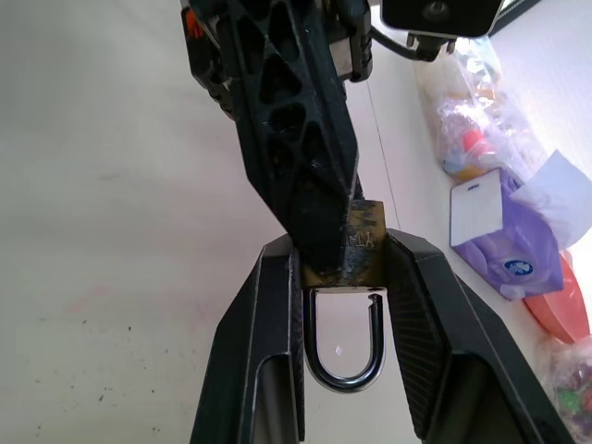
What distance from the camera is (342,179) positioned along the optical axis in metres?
0.084

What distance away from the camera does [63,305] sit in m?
0.152

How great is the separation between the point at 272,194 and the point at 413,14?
0.101m

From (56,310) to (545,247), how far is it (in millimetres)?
414

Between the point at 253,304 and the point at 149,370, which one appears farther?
the point at 149,370

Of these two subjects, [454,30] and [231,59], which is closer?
[231,59]

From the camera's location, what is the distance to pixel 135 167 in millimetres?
195

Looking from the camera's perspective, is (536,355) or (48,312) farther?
(536,355)

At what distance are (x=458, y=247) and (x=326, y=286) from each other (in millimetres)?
363

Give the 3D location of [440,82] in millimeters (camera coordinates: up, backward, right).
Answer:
(191, -499, 206)

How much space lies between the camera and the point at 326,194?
86 mm

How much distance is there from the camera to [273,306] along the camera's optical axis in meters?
0.066

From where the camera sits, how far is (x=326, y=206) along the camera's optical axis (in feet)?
0.284

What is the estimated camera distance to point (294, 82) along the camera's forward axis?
0.276ft

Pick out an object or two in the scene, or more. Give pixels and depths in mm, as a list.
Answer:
- brass padlock (366, 253): 90 mm

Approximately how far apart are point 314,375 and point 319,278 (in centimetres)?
2.4

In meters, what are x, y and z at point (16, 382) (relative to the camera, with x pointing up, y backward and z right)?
(-0.060, -0.134, -0.102)

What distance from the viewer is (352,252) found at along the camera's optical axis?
0.295ft
